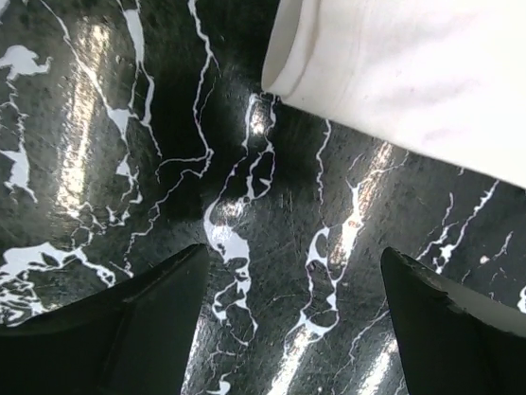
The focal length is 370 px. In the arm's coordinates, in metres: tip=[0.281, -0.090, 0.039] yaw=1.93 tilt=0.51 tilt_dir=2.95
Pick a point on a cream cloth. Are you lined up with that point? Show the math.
Cream cloth: pixel (473, 72)
Spot straight below the gripper: (277, 221)
Offset right in the picture: about 0.091 m
Offset up in the picture: about 0.066 m
Picture right, in the arm's axes = (cos(yaw), sin(yaw)) = (cos(1.93), sin(1.93)) = (-0.352, 0.936)
Picture up, in the arm's axes = (-sin(yaw), cos(yaw)) = (-0.936, -0.352)
Move = offset right * picture right + offset up * picture up = 0.091 * (-0.352, 0.936) + 0.066 * (-0.936, -0.352) = (-0.094, 0.062) m
Target = tip + move = (0.281, -0.090) + (-0.094, 0.062) = (0.187, -0.028) m
Length of the move = sqrt((-0.094)^2 + 0.062^2) = 0.113 m
Lined up (within 0.02 m)? 0.113 >= 0.02, so no
